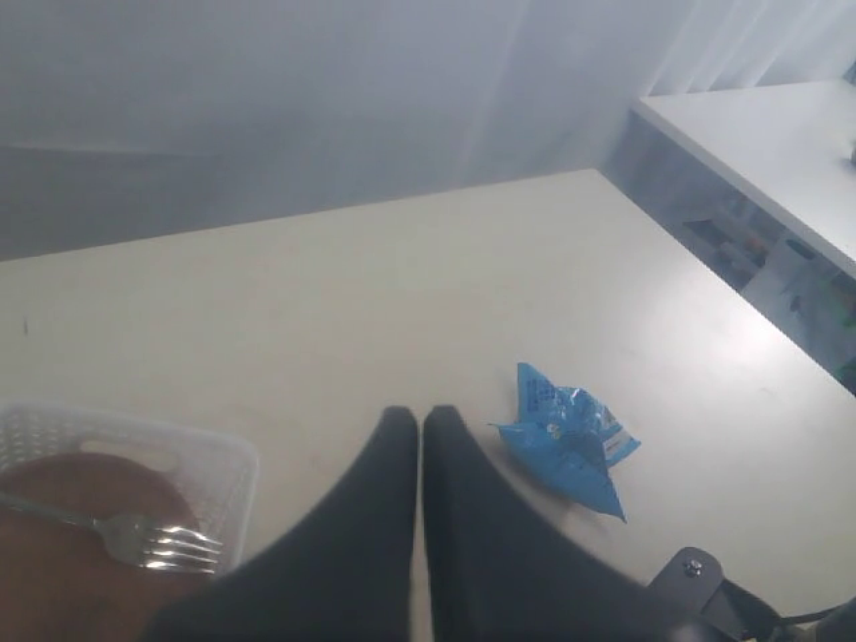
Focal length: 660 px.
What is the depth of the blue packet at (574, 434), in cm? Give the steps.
Actual size ≈ 8.4 cm
Endpoints: (549, 486), (593, 397)
Size in pixels = √((593 - 549)² + (486 - 397)²) = 99 px
Distance = focal length × actual size / size in pixels = 660 × 8.4 / 99 = 56.0 cm
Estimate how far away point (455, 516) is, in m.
0.079
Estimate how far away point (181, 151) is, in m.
0.849
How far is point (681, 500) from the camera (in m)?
0.602
